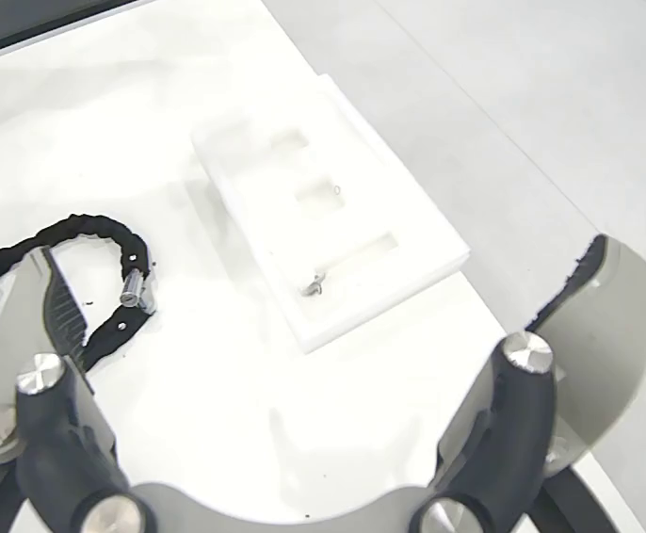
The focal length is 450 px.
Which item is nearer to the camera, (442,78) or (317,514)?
(317,514)

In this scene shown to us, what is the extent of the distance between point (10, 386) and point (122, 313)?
0.416 meters

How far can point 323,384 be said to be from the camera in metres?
0.460

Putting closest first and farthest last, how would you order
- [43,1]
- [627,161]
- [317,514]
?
[317,514]
[43,1]
[627,161]

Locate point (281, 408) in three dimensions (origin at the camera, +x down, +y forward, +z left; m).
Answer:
(0.138, 0.451, 0.044)

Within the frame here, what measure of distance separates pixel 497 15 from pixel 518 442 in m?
1.803

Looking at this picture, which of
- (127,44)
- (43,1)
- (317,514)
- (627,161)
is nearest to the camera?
(317,514)

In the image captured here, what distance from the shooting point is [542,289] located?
1.111 meters

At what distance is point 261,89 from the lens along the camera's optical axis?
0.609 metres

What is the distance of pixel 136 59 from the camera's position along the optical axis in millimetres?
637

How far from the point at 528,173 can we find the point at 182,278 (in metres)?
1.082

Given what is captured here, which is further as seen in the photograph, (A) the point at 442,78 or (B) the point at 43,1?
(A) the point at 442,78

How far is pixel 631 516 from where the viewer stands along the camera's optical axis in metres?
0.414

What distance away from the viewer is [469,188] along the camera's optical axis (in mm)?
1227

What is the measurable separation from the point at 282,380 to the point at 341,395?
0.060 m

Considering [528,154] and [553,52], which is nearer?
[528,154]

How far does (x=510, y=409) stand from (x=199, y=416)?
1.380 ft

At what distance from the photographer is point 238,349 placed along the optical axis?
472mm

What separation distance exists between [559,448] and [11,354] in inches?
4.06

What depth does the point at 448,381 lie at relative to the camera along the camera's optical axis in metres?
0.461

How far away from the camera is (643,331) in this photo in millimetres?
80

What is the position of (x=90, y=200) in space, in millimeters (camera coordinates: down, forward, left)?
(-82, 542, 295)

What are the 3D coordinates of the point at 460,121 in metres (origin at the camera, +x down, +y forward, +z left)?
(-0.435, 1.323, -0.404)
